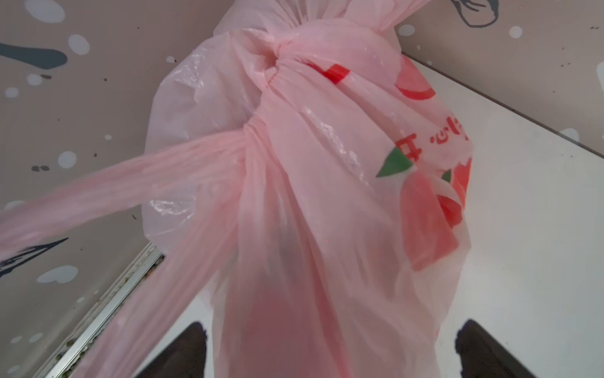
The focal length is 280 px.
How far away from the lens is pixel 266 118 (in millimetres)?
111

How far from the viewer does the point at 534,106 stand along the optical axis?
243mm

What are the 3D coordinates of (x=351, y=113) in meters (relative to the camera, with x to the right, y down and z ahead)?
(0.019, -0.027, 0.103)

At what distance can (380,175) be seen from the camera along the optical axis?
9.8 cm

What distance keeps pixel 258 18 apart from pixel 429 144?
3.72 inches

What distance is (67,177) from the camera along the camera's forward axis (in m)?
0.214

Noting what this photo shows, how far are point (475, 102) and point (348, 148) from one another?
8.96 inches

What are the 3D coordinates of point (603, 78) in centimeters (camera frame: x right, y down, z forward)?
(23.5, -8.0, 19.2)

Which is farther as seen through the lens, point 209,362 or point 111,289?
point 111,289

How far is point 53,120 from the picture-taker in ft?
0.616

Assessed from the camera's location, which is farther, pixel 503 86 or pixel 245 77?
pixel 503 86

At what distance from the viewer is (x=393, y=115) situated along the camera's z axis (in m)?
0.110

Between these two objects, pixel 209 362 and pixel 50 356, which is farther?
pixel 50 356

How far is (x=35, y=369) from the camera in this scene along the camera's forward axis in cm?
29.4

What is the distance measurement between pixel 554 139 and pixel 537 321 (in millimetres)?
149

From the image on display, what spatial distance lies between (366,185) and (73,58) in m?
0.189

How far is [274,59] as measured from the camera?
0.418ft

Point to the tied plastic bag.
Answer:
(322, 190)
